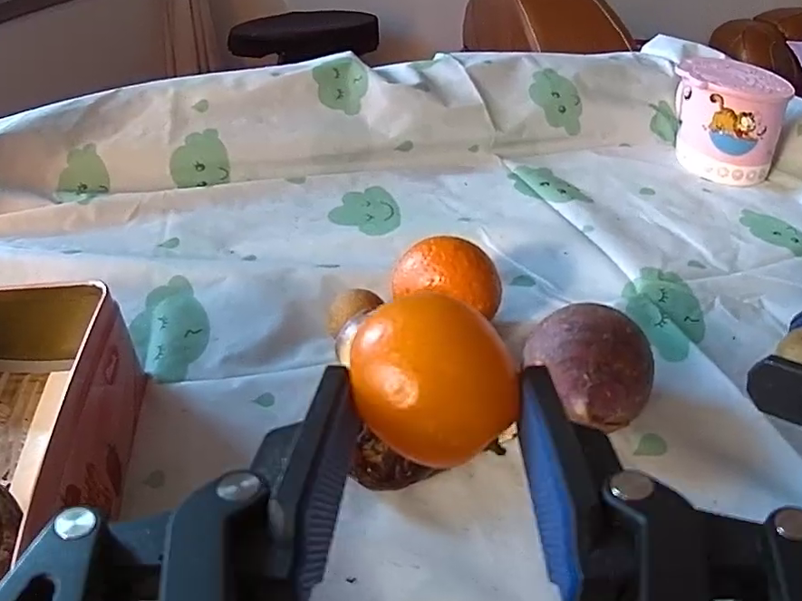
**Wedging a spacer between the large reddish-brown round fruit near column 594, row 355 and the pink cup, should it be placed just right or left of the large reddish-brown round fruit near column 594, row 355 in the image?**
right

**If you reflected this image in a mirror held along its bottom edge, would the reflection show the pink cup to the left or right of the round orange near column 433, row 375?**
right

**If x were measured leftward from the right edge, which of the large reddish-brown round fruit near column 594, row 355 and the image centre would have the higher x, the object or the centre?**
the centre

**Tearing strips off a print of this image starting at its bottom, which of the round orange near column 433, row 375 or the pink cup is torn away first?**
the round orange

